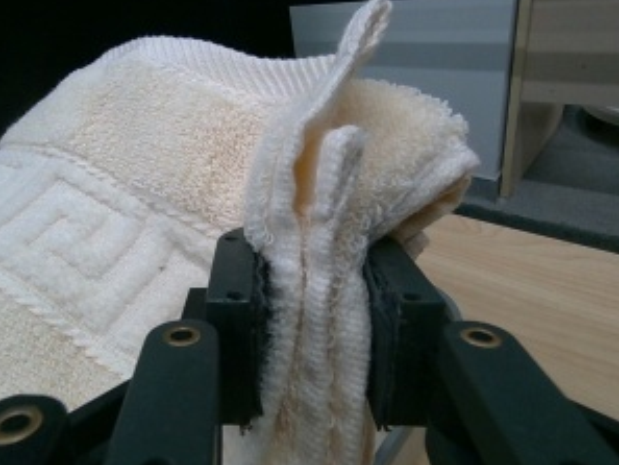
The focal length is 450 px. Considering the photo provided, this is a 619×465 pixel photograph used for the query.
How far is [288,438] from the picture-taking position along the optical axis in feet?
0.272

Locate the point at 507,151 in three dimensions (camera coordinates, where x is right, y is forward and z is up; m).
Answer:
(0.573, 1.386, 0.237)

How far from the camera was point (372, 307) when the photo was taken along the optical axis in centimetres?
8.5

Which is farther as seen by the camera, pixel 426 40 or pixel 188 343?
pixel 426 40

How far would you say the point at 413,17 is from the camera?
1.318 meters

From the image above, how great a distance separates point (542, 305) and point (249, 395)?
0.358 meters

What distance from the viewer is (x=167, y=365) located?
0.194ft

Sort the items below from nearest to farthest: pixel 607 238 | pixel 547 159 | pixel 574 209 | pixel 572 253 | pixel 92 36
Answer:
pixel 572 253, pixel 92 36, pixel 607 238, pixel 574 209, pixel 547 159

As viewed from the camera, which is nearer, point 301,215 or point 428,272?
point 301,215

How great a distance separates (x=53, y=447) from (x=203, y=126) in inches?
3.11

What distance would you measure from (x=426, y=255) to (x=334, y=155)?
1.244ft

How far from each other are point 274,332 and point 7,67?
985mm

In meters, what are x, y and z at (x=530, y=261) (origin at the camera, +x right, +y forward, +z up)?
(0.193, 0.419, -0.026)

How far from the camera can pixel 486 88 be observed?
1322mm

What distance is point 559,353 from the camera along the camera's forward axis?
338 mm

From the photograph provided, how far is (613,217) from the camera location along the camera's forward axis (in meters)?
1.306

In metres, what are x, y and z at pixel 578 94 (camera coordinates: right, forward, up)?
(0.679, 1.225, 0.350)

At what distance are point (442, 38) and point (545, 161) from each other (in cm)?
57.8

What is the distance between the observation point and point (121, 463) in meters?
0.045

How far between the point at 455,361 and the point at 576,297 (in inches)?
14.38

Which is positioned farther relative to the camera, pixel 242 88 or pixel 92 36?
pixel 92 36

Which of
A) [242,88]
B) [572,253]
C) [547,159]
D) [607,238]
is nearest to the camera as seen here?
[242,88]

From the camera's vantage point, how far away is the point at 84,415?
0.060 metres
